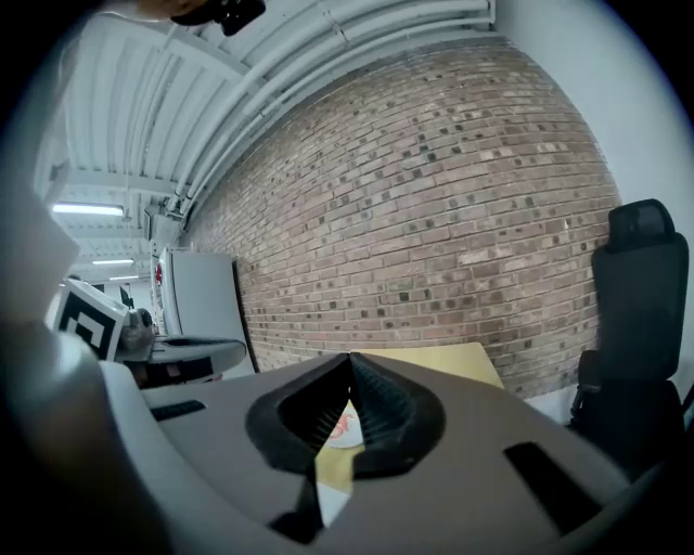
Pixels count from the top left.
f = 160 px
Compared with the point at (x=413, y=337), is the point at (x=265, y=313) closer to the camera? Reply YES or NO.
NO
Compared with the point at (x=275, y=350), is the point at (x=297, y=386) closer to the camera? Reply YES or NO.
YES
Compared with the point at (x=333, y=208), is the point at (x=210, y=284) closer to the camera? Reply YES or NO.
NO
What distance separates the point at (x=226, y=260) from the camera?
48.6 inches
